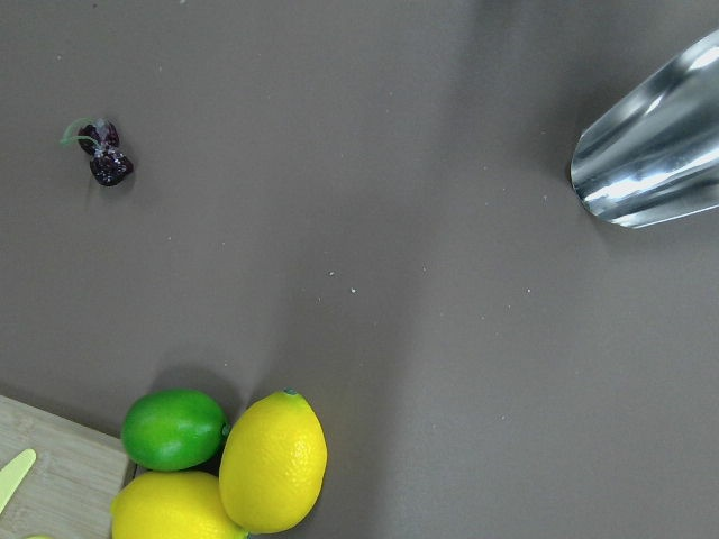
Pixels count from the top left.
Tell me the distance from the viewpoint to the surface at [147, 177]. I need it in inches. 15.2
What's the camera's distance to the surface at [224, 122]? I need it in inches. 14.9
What's the camera's distance to the surface at [411, 236]? I need it in inches. 14.1
Give the 3D distance separating the surface at [147, 177] and the surface at [322, 137]. I need it in inches. 5.3
The surface at [11, 204] closer than 7 inches to the lens? Write 1 for yes and 0 for no. 0
